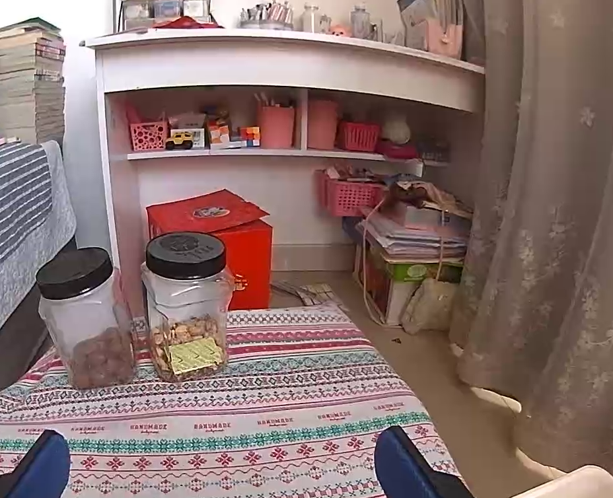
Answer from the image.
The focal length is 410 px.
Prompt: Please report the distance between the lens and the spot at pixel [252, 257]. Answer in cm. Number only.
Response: 100.0

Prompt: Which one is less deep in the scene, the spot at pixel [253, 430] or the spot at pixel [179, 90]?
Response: spot at pixel [253, 430]

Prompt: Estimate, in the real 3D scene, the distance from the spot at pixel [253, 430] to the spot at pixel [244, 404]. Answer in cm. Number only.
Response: 4.0

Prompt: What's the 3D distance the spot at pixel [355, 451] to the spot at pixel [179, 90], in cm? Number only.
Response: 105.4

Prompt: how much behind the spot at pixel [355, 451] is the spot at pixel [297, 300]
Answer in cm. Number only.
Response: 85.3

